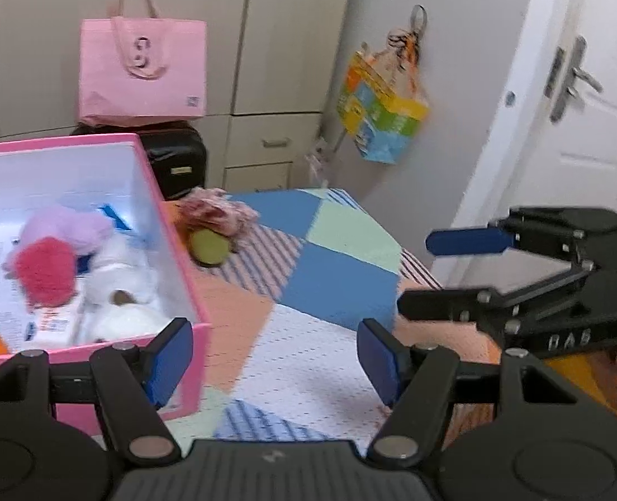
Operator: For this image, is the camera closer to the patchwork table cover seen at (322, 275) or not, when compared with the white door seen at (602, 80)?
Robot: Yes
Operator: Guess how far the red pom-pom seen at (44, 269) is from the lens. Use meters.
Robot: The red pom-pom seen at (44, 269) sits about 0.301 m away.
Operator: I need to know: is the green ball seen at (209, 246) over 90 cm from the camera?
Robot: No
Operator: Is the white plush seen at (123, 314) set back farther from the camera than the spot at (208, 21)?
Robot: No
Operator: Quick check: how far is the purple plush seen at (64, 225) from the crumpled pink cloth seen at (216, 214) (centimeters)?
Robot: 15.0 cm
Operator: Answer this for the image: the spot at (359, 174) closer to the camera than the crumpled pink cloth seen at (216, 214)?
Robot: No
